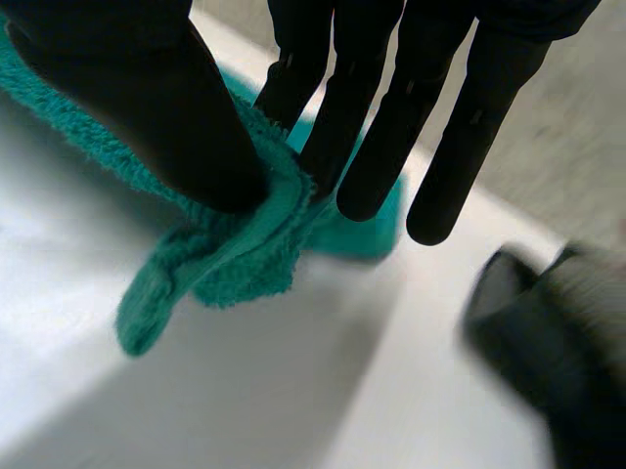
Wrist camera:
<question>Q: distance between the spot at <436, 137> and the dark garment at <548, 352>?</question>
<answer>Looks like 0.429 m.</answer>
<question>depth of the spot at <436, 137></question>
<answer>I'd say 0.563 m.</answer>
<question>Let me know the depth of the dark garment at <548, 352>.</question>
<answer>Around 0.188 m.</answer>
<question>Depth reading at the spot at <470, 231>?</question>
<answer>0.387 m from the camera.</answer>
